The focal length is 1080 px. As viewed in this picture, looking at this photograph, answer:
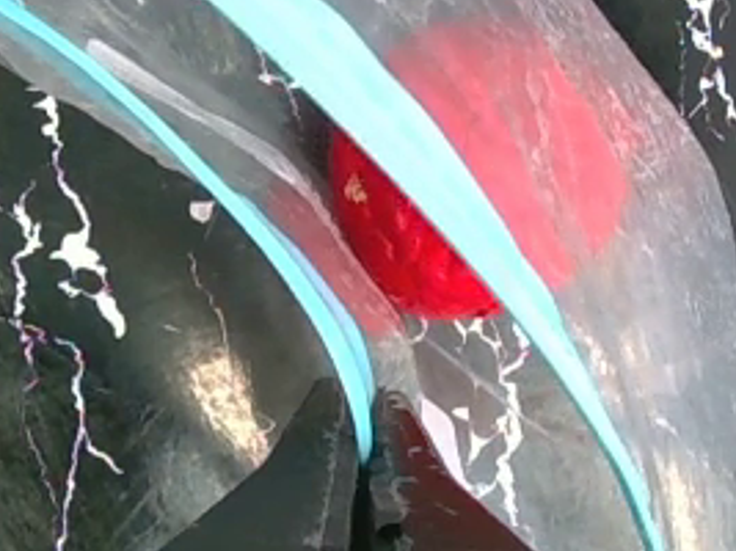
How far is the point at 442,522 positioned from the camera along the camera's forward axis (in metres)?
0.10

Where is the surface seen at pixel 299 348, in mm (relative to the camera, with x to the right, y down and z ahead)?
(-17, 18, 265)

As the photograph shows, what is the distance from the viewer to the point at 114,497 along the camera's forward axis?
0.816ft

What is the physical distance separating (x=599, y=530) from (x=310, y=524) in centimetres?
20.4

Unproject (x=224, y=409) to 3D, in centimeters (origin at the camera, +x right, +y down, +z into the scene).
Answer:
(-3.4, 3.2, 25.8)

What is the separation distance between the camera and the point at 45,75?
0.26 meters

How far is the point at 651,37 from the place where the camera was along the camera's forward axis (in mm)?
305

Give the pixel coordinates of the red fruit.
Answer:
(489,161)

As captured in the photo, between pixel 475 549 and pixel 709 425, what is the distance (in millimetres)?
222

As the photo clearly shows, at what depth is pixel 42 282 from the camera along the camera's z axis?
0.817 ft

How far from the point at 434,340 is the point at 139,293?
74mm

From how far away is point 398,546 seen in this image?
9.2cm

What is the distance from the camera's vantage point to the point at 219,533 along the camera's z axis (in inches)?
3.63

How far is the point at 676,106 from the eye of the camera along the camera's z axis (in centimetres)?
30.5
